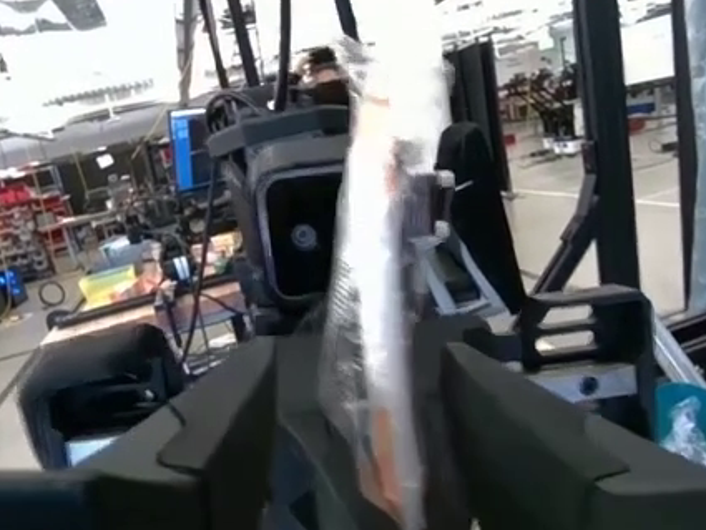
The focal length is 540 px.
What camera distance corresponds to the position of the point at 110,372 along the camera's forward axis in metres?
0.151

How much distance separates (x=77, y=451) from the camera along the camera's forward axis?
15.2cm

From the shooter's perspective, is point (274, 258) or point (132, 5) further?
point (132, 5)

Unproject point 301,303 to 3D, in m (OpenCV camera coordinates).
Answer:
(-0.018, 0.013, 0.183)

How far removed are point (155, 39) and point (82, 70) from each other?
67.8 centimetres

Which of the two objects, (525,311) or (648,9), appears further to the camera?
(648,9)

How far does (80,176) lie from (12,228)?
2.555 feet

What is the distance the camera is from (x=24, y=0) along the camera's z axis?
157.67 inches

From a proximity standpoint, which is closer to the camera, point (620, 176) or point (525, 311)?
point (525, 311)

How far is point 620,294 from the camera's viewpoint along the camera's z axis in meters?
0.166

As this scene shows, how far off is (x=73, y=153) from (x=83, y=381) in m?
5.435

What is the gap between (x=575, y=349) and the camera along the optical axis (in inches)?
7.02

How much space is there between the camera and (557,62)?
5.424 m

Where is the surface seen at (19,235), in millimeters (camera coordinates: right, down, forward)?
(-3108, -280, 4768)

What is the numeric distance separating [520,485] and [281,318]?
0.389 feet

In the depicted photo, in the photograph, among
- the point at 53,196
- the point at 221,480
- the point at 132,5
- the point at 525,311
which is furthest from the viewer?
the point at 53,196

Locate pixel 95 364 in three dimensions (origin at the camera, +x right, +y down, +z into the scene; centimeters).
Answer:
(-7.4, 2.9, 14.9)

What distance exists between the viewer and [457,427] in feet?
0.320

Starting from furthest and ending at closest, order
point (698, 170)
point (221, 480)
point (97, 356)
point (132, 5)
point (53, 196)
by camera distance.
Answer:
point (53, 196) → point (132, 5) → point (698, 170) → point (97, 356) → point (221, 480)

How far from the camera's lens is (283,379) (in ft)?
0.459

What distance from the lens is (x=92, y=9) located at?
429.9 cm

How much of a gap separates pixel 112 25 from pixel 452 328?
16.828 feet

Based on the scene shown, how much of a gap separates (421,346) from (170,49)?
16.938ft
